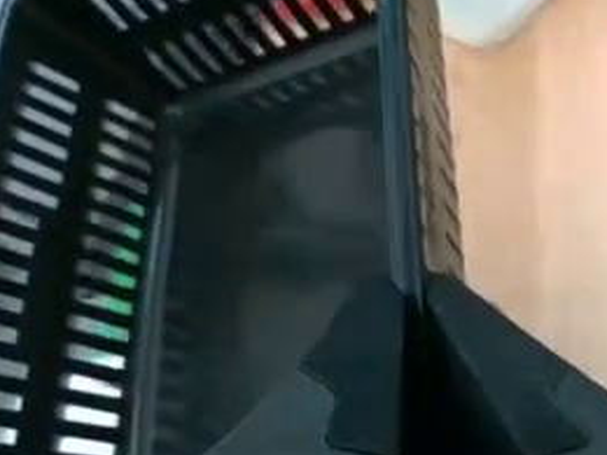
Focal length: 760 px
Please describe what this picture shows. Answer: The picture shows a slightly blurred close view into a dark, apparently empty container with slotted sides, with dark gripper fingers at its rim and a light brown surface to the right.
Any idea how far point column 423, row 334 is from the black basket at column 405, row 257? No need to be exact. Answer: 16 millimetres
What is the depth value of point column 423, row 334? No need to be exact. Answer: 92 millimetres
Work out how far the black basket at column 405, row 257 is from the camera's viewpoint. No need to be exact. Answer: 105 millimetres
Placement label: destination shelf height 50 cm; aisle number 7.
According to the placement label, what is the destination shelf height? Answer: 50 cm
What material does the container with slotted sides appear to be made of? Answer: It appears to be made of plastic.
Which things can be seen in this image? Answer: A black slotted basket, dark gripper fingers, a light brown surface and part of a pale object at the top edge are in view.
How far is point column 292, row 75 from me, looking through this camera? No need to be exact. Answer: 210 millimetres
